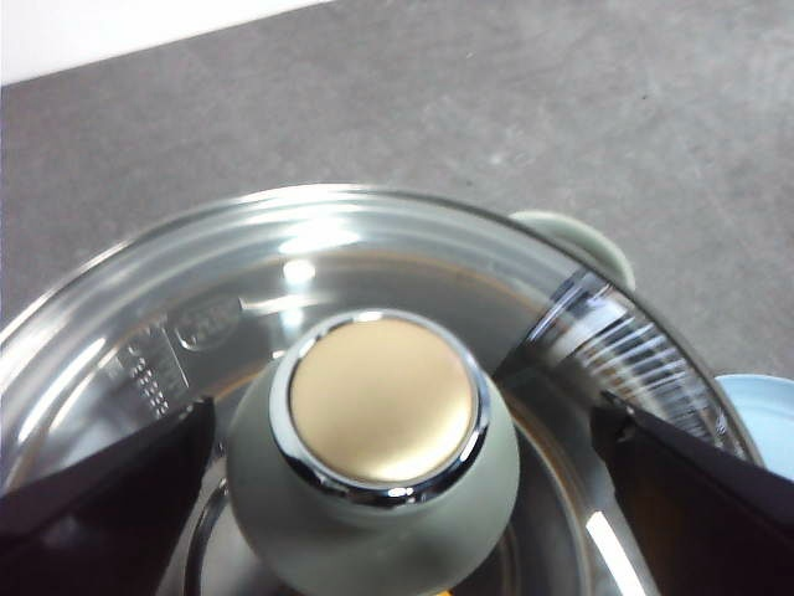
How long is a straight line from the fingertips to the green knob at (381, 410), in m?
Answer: 0.014 metres
